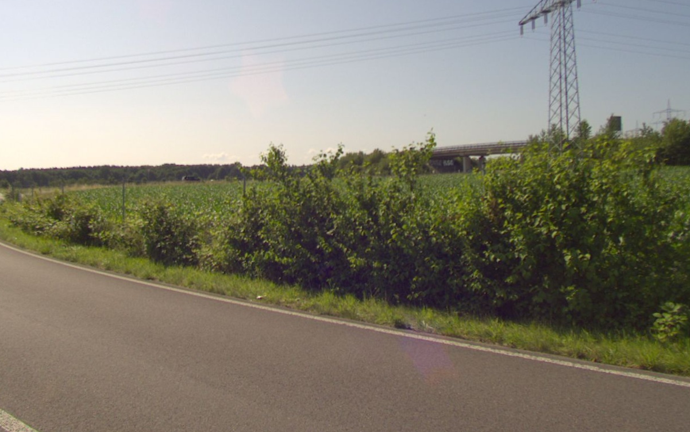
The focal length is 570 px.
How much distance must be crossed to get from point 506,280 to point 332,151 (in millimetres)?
3395

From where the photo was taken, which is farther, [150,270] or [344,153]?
[150,270]

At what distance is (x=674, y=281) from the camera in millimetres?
6908

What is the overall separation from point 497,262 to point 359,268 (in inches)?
75.7

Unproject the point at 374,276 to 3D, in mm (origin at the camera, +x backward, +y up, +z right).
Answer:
(-8886, -886, 424)

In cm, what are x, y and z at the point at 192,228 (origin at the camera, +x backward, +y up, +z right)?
(-1253, -26, -342)

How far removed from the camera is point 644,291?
23.4ft

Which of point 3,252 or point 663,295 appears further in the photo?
point 3,252

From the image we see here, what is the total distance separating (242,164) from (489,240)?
4.44m

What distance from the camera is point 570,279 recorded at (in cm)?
747

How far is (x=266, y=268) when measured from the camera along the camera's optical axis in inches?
408

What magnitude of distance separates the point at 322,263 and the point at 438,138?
8.65 feet

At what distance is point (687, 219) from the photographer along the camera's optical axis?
6890 millimetres

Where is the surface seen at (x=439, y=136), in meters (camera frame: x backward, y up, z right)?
(-8.64, 1.14, 1.36)

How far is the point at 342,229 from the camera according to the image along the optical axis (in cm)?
960

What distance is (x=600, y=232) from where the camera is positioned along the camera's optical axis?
7.19m

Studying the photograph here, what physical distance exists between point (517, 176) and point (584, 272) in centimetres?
155

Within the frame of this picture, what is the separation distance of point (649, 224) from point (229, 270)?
23.6ft

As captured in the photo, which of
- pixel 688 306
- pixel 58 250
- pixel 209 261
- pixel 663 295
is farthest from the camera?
pixel 58 250

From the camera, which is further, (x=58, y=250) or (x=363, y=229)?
(x=58, y=250)

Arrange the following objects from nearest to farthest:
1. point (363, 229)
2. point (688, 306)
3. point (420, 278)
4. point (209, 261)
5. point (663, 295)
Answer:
point (688, 306) < point (663, 295) < point (420, 278) < point (363, 229) < point (209, 261)

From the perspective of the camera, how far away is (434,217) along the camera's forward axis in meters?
8.38

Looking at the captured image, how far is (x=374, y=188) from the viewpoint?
911cm
